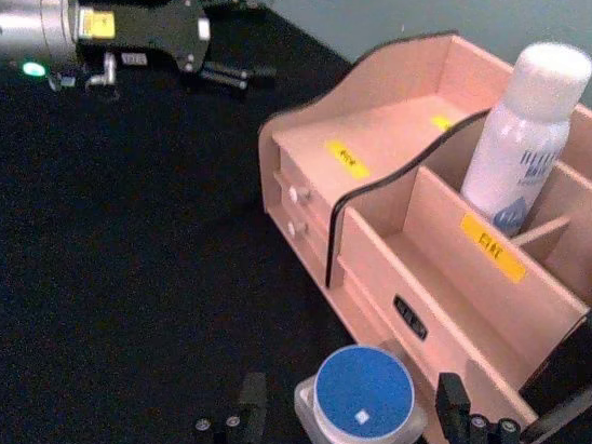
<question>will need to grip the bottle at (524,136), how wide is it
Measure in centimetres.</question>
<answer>4.2 centimetres.</answer>
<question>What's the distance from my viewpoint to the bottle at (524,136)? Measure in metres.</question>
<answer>0.218 metres.</answer>
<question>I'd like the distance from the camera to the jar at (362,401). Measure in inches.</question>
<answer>8.6 inches.</answer>
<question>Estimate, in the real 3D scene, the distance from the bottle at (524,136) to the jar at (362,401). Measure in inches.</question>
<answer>6.3 inches.</answer>
